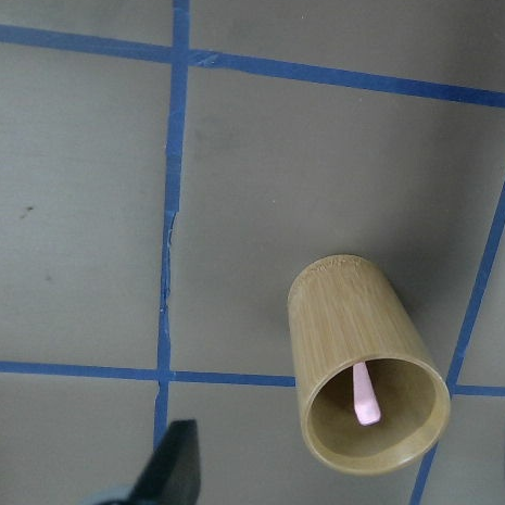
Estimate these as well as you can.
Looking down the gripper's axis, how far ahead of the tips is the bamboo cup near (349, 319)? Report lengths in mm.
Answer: 130 mm along the approach axis.
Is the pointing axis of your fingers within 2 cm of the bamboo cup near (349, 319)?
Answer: Yes.
